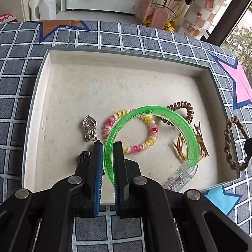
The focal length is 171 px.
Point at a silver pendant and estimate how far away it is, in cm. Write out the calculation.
Location: (89, 127)
Opposite edges: (88, 115), (89, 140)
Size in pixels = sqrt((89 - 88)^2 + (140 - 115)^2) = 25 px
Physical size ≈ 3.3 cm
Depth = focal length * physical size / size in pixels = 171 * 3.3 / 25 = 22.6 cm
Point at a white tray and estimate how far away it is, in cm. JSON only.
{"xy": [106, 82], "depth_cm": 26.2}
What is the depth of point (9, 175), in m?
0.17
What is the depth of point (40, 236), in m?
0.04
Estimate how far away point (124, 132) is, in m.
0.23
